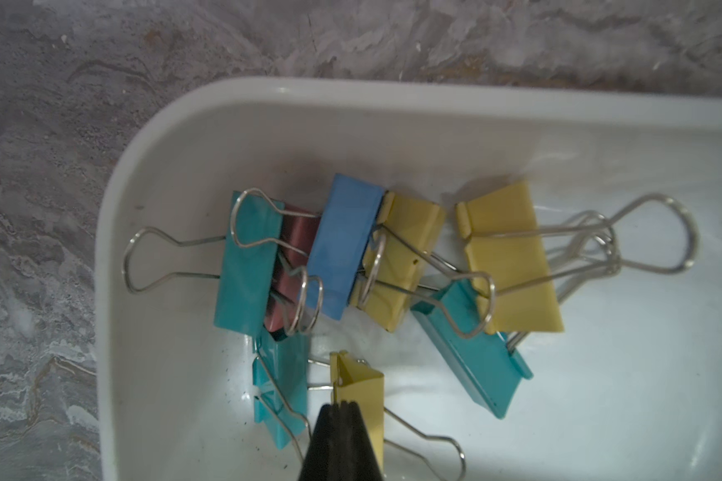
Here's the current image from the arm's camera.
If the robot visits the teal clip at (284, 355) first and then the yellow clip at (510, 258), which way does it travel between them, right or left? Answer in JSON.
Answer: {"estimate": "right"}
To narrow the gap between the teal clip at (284, 355) and the yellow clip at (510, 258) by nudging only the yellow clip at (510, 258), which side of the yellow clip at (510, 258) do you touch, left or right, in the camera's view? Answer in JSON.
Answer: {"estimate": "right"}
